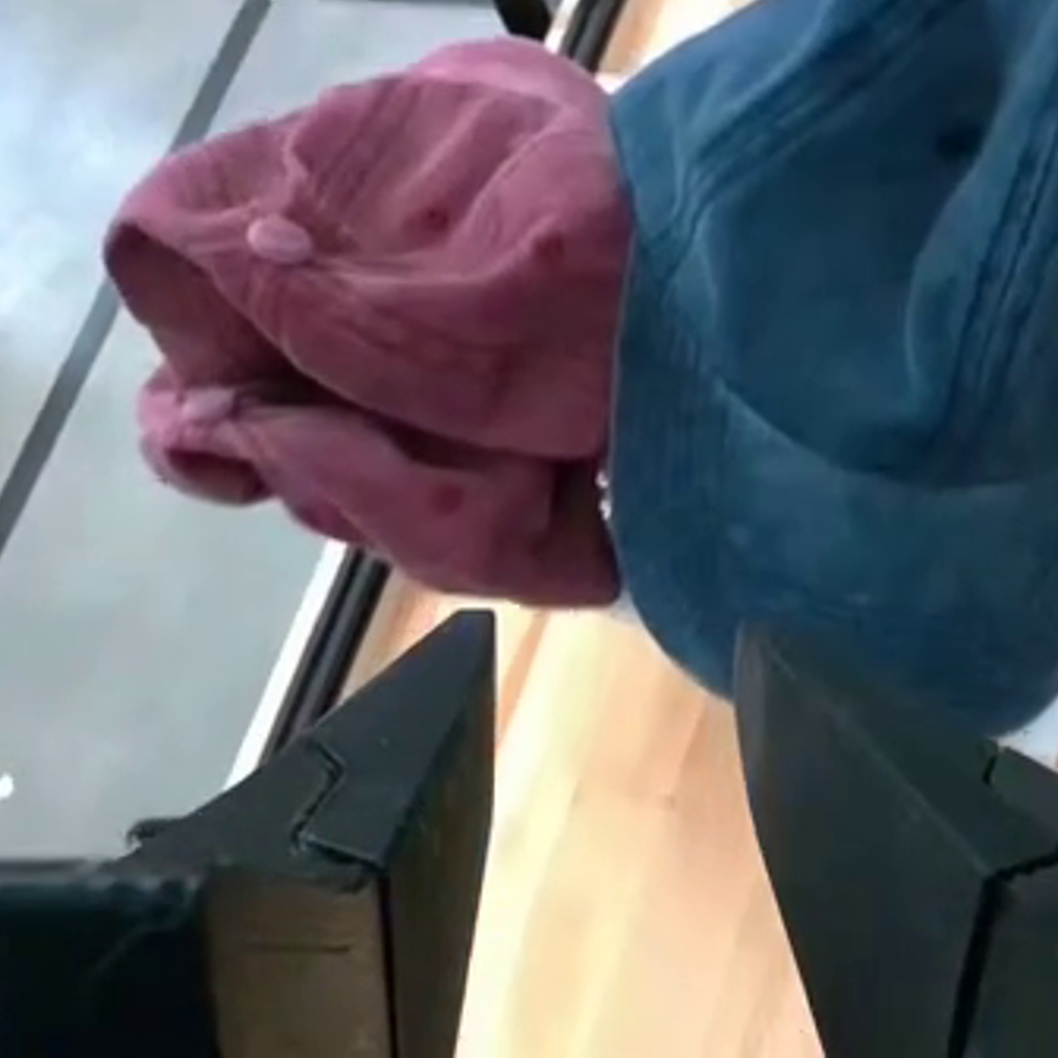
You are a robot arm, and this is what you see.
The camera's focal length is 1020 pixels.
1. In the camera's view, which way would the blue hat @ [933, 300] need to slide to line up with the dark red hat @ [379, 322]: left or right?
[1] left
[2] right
1
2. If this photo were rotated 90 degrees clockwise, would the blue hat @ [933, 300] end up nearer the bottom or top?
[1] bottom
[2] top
1
